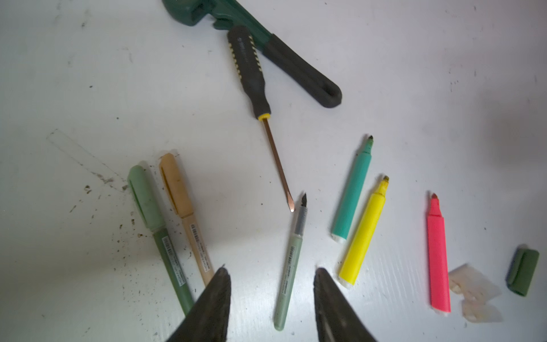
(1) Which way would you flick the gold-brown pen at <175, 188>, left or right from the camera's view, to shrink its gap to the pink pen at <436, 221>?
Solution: Right
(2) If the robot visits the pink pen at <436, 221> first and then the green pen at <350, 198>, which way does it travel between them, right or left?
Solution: Left
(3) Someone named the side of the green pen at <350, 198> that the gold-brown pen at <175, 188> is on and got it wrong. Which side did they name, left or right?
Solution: Right
